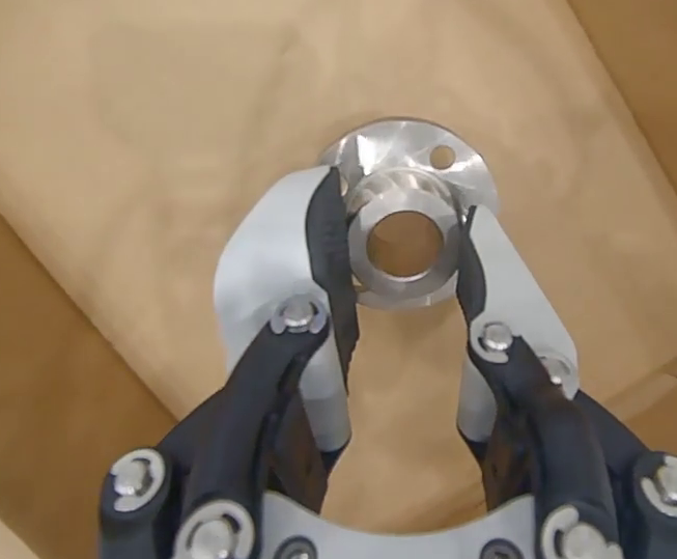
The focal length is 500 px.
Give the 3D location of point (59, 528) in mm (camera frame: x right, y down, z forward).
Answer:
(-75, 67, 143)

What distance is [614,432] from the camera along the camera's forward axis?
0.083 metres

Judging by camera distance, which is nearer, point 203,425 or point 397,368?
point 203,425

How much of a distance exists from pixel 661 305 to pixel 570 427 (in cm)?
13.3

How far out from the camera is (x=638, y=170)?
16.3 centimetres

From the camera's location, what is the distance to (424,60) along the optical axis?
0.502 ft

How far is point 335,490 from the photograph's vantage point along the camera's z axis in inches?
8.08

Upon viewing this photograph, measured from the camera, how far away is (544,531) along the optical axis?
6.4cm

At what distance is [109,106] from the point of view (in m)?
0.161

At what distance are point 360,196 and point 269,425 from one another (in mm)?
73

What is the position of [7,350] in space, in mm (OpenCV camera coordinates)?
(-99, 21, 155)

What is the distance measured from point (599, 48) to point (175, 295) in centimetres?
16.7

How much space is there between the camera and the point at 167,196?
6.70 inches

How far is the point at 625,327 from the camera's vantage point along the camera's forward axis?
0.182 m

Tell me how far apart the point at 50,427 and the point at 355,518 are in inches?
4.68

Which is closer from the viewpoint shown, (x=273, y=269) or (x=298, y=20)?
(x=273, y=269)

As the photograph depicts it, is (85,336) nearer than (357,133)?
No

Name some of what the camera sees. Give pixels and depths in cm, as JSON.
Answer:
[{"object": "bushing", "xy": [408, 154], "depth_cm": 14.2}, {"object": "open brown cardboard box", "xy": [134, 30], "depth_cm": 15.3}]
